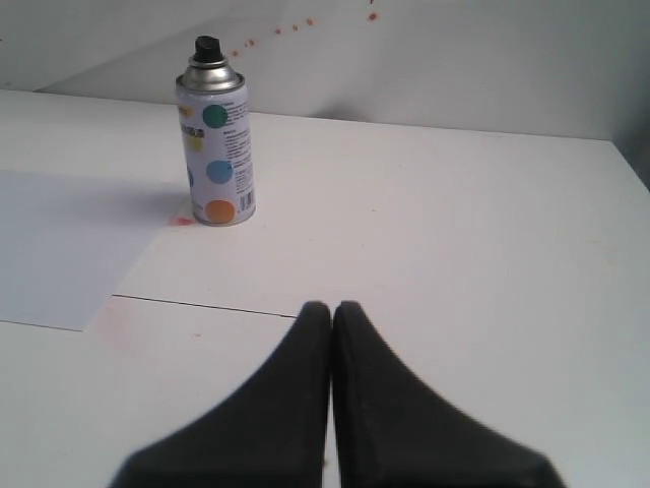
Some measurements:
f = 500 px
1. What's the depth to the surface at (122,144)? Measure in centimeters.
62.9 cm
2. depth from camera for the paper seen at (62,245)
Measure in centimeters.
45.1 cm
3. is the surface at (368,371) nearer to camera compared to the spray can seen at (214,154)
yes
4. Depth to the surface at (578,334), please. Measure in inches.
14.8 in
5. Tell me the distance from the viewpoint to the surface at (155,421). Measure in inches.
11.9 in
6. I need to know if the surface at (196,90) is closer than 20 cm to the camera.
no
